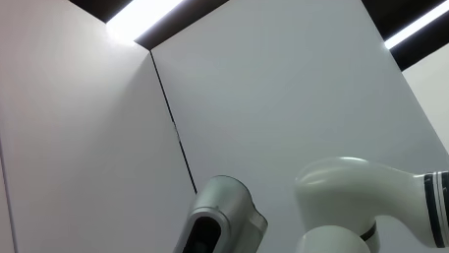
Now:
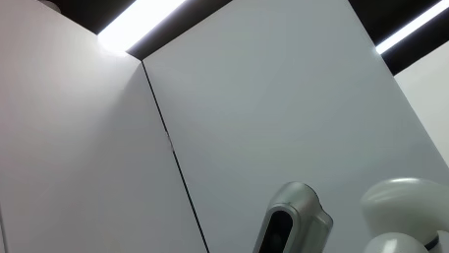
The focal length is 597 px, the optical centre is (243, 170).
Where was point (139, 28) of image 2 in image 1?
[147, 17]
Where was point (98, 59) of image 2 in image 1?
[107, 49]
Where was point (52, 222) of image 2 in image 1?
[58, 211]
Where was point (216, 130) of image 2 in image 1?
[223, 122]
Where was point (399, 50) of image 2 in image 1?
[408, 45]
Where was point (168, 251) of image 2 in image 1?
[172, 242]
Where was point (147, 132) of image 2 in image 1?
[154, 123]
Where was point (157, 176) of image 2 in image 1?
[163, 167]
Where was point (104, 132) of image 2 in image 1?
[111, 122]
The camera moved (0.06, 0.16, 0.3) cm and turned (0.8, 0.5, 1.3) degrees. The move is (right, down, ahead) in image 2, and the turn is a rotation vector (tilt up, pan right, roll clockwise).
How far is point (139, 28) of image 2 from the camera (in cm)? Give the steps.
In image 1: (147, 17)
Lens distortion: small
Without the rotation = (147, 17) rotated by (-0.8, -0.5, -1.3) degrees = (139, 28)
Shift in x = 139 - 139 = 0 px, too small to triangulate
Depth by eye ≈ 309.1 cm
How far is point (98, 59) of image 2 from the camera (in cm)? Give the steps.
In image 1: (107, 49)
Lens distortion: small
Without the rotation = (107, 49) rotated by (-0.8, -0.5, -1.3) degrees = (99, 61)
Shift in y = 61 - 59 = 2 px, too small to triangulate
Depth by eye ≈ 121.3 cm
